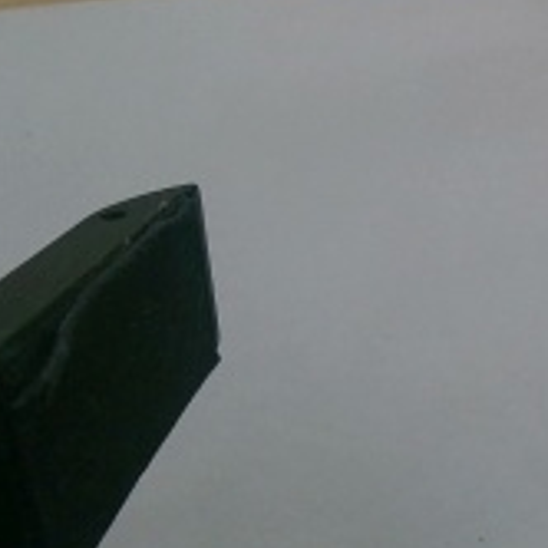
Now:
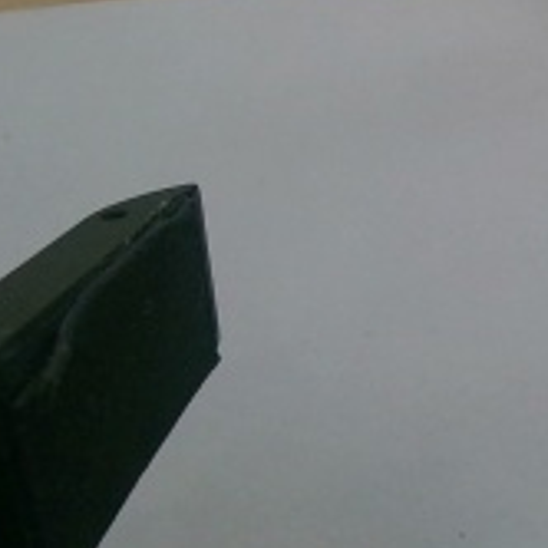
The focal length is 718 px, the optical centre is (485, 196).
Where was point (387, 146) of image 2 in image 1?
[405, 148]
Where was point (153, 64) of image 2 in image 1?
[171, 61]
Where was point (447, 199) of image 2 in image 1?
[464, 202]
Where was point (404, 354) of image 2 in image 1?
[422, 358]
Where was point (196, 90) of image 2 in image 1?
[214, 89]
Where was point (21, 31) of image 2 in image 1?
[41, 27]
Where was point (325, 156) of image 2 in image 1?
[342, 157]
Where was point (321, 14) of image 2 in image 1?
[338, 13]
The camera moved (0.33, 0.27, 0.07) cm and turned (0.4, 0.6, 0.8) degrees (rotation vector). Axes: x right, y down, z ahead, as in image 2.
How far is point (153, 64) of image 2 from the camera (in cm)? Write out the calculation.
Match in image 1: (171, 61)
Lens distortion: small
With the camera's turn undone = (171, 61) rotated by (-0.4, -0.6, -0.8) degrees = (161, 70)
Parallax in x = 161 − 153 = 8 px, too small to triangulate
Estimated depth ≈ 31.0 cm
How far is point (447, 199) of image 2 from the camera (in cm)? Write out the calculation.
Match in image 1: (464, 202)
Lens distortion: small
With the camera's turn undone = (464, 202) rotated by (-0.4, -0.6, -0.8) degrees = (457, 207)
Parallax in x = 457 − 447 = 10 px
Pixels from centre = 457 − 485 = -28 px
Depth = (focal length × move right − pixels from centre × move ahead) ÷ parallax = (718 × 0.33 − (-28) × 0.07) ÷ 10 = (236.94 − (-1.96)) ÷ 10 = 238.9 ÷ 10 = 23.9 cm
